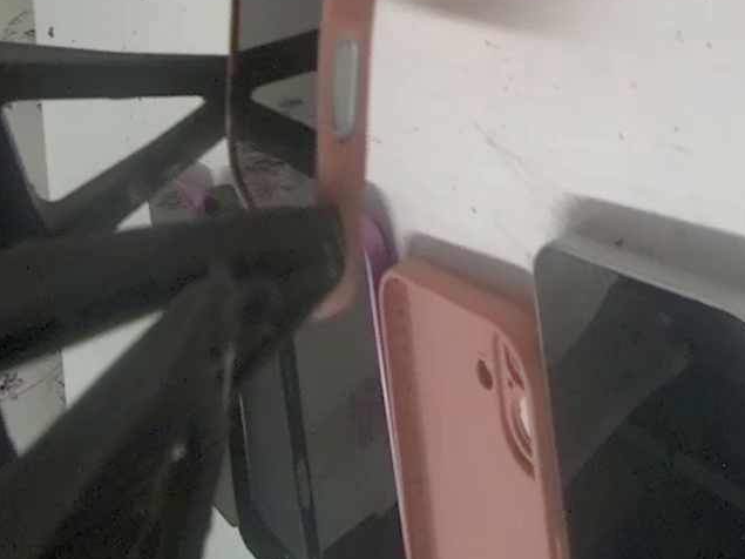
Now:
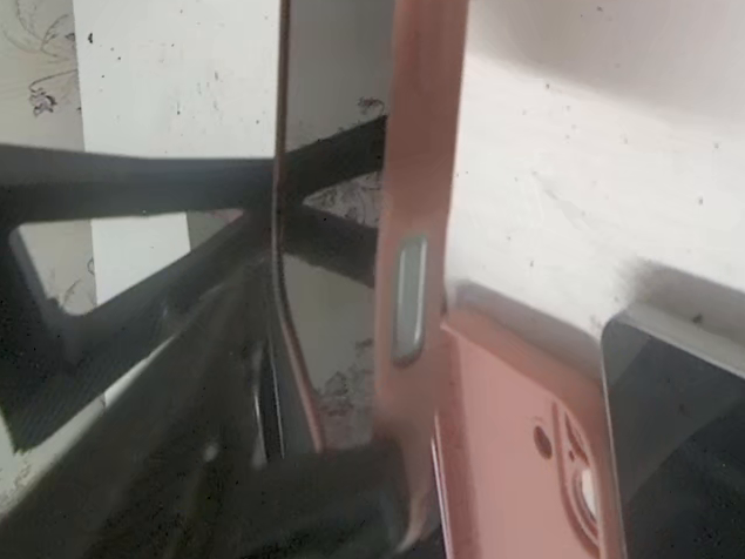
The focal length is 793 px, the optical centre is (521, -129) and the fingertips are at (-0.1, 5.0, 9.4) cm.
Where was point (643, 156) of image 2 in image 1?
[570, 100]
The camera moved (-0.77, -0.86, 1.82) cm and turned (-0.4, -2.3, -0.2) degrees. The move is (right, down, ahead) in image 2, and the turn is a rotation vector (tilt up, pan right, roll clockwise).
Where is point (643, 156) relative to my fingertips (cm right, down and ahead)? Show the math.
In image 1: (570, 100)
Lens distortion: small
Without the rotation = (570, 100) rotated by (0.4, 2.3, 0.2) degrees = (601, 95)
Parallax in y = 95 - 156 = -61 px
Pixels from centre = 95 - (-129) = 224 px
Depth = (focal length * move down - pixels from centre * move ahead) / parallax = (793 * (-0.86) - 224 * 1.82) / (-61) = (-681.98 - 407.68) / (-61) = -1089.66 / (-61) = 17.9 cm
Right of the camera ~ 2.8 cm
Down from the camera ~ 6.0 cm
Offset = (right, down, depth) - fingertips = (2.8, 6.0, 17.9) - (-0.1, 5.0, 9.4) = (2.9, 1.0, 8.5) cm
If I closed now, would that point be between the fingertips? no
